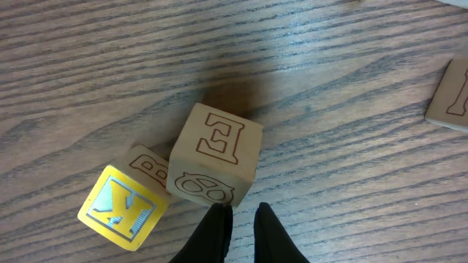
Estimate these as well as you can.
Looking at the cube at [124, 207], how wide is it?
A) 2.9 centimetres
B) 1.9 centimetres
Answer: A)
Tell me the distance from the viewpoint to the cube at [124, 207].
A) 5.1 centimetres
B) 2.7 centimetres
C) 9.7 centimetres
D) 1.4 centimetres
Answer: C)
